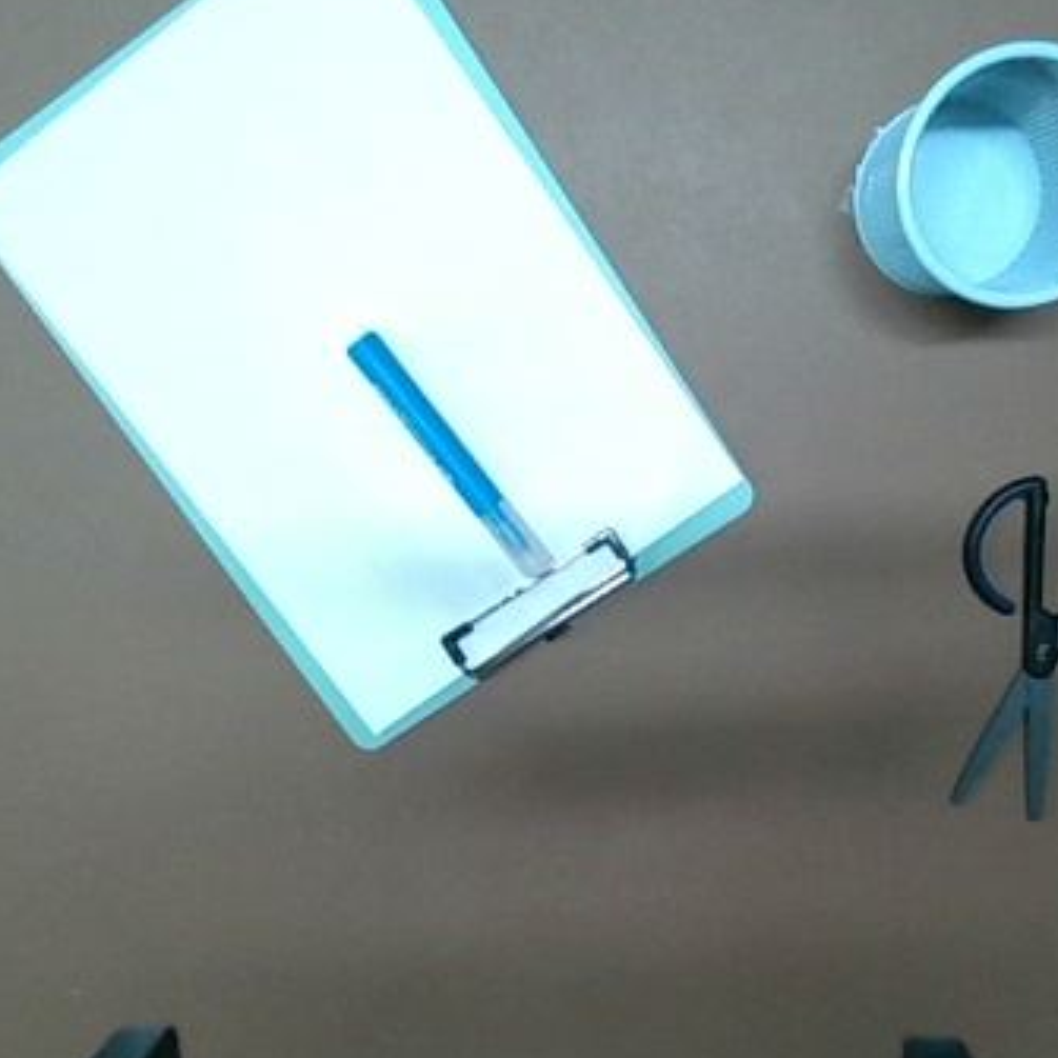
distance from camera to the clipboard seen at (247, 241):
527mm
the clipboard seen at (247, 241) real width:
309mm
